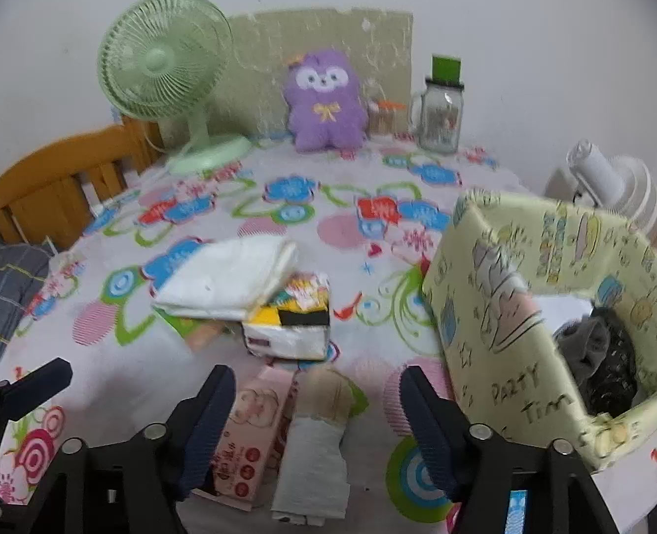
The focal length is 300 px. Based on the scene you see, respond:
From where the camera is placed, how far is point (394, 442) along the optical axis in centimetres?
15.3

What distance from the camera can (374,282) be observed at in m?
0.26

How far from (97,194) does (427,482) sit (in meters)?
0.90

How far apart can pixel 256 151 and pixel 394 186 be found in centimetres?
28.3

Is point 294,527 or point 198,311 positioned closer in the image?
point 294,527

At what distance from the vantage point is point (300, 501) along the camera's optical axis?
4.44 inches

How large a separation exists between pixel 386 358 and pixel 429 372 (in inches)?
1.25

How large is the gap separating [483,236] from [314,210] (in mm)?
236

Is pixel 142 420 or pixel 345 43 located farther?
pixel 345 43

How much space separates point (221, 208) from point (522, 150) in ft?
2.39

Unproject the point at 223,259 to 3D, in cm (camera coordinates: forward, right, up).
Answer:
(20.0, -7.2, 0.6)

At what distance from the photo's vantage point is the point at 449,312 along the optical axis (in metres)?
0.18

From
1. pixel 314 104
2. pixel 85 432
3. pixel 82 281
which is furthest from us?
pixel 314 104

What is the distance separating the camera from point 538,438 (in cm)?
7.9

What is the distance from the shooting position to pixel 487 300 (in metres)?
0.13

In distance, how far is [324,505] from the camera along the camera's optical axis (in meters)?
0.11

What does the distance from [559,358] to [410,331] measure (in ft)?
0.45

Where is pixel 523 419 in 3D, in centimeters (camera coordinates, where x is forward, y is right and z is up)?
(9.1, 7.8, -5.8)

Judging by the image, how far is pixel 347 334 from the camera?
0.22m

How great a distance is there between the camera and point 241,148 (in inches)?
20.53

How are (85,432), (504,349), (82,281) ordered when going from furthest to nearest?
1. (82,281)
2. (85,432)
3. (504,349)

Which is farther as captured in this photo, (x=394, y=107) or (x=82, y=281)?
(x=394, y=107)

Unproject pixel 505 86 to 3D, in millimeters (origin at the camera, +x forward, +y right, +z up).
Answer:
(529, 415, 433)
